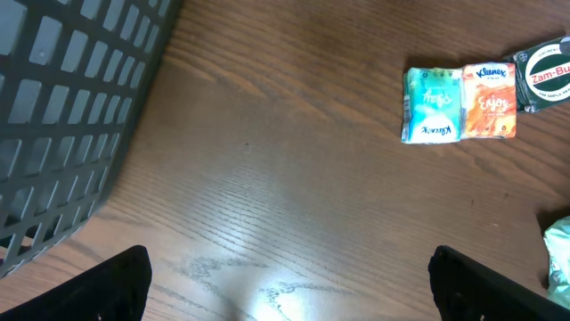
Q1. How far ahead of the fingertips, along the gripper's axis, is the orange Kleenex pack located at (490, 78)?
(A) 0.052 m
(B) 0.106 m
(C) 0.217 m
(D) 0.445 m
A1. C

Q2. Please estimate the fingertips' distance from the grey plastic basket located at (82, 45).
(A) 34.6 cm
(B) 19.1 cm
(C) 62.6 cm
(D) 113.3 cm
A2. B

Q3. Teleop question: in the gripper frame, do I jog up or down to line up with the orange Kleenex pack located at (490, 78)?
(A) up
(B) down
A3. A

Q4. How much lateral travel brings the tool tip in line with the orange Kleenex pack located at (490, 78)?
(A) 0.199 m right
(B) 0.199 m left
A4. A

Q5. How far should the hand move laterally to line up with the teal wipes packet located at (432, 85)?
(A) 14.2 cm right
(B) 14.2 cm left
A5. A

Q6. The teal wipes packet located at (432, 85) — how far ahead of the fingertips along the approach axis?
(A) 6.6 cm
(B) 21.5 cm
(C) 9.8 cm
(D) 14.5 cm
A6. B

